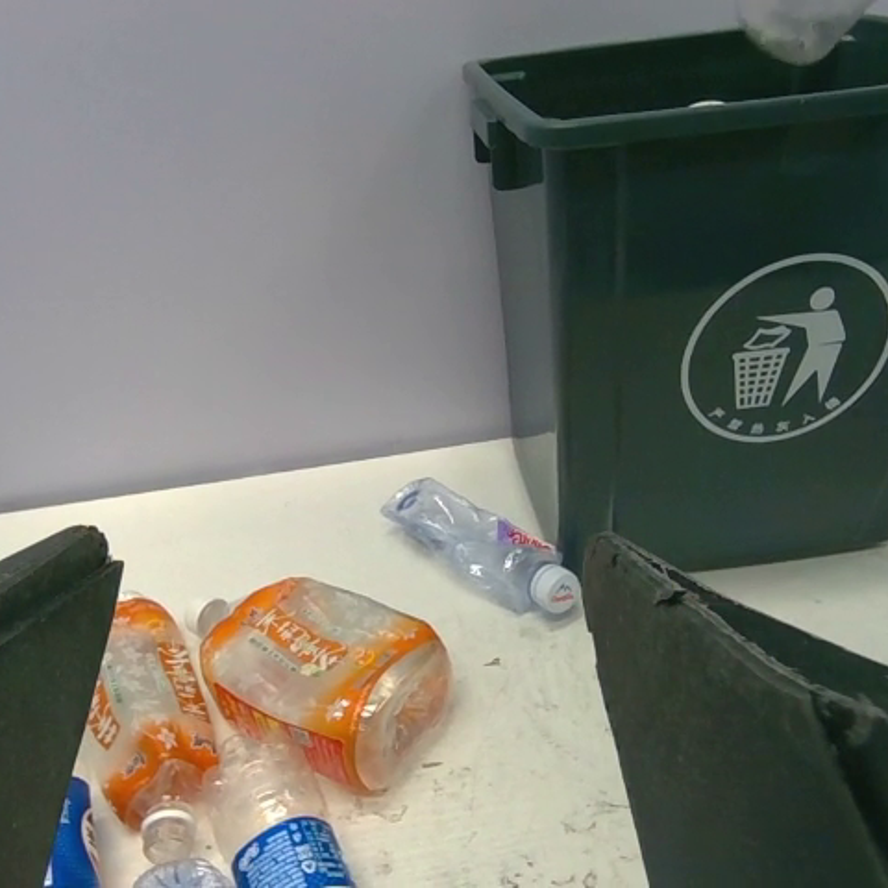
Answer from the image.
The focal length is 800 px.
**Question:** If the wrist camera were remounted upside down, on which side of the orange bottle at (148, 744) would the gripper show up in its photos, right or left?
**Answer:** Left

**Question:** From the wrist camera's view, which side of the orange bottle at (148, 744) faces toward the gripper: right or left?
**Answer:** Right

